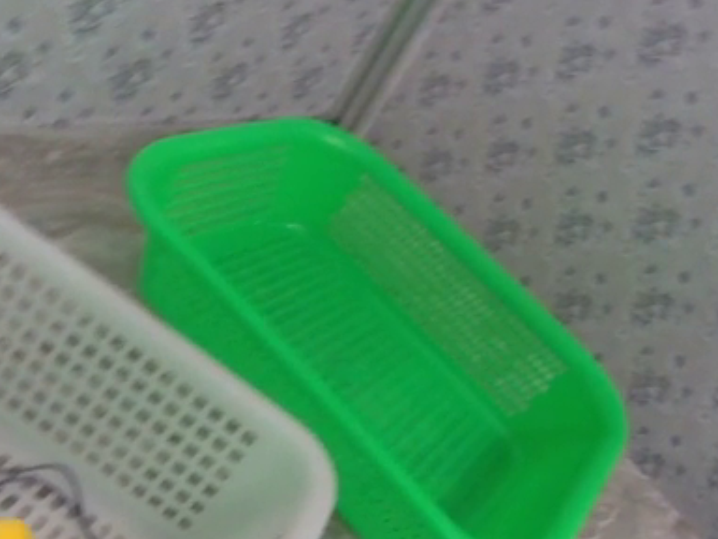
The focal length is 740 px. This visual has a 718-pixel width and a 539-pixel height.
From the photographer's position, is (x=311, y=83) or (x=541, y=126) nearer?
(x=541, y=126)

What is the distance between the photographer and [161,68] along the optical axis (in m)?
0.68

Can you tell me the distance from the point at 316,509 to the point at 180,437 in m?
0.09

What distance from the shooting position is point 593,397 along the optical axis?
22.65 inches

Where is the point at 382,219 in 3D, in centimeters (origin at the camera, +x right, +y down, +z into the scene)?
(2.1, -4.4, 65.5)

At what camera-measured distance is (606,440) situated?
0.53 meters

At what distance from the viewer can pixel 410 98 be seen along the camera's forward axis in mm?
878

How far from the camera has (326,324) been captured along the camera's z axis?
60.8cm

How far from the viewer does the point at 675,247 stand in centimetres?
71.2

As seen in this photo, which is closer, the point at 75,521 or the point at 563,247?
the point at 75,521

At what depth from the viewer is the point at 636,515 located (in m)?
0.64

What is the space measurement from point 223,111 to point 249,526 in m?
0.51

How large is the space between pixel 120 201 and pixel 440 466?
0.33m

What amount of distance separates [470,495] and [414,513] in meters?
0.17

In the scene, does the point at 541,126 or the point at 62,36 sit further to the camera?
the point at 541,126

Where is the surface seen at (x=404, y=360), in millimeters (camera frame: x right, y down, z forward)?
(40, 78, 626)

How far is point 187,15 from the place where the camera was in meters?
0.66
